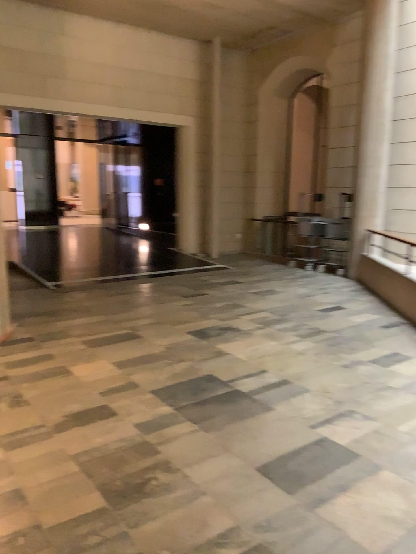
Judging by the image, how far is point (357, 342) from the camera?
468 cm

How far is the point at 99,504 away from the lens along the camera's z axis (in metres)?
2.27

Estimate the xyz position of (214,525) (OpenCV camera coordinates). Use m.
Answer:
(0.03, 1.15, 2.12)

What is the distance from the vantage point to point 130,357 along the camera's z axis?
425 centimetres

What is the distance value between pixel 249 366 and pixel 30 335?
2294 millimetres

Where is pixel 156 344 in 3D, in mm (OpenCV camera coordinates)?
(-527, 686, 4609)

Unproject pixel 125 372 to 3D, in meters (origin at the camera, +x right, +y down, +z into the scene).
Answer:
(-0.70, 0.82, 3.90)

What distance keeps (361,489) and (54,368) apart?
104 inches

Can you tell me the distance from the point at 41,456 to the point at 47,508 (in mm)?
468

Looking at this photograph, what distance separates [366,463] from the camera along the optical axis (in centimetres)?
262

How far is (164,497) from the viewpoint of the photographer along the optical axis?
7.58 ft

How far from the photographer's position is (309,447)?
2.76 meters

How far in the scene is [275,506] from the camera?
225cm

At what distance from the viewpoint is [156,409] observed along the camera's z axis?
3250 mm

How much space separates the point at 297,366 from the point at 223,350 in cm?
74

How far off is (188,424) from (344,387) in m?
1.34

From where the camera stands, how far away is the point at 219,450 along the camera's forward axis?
2740 mm
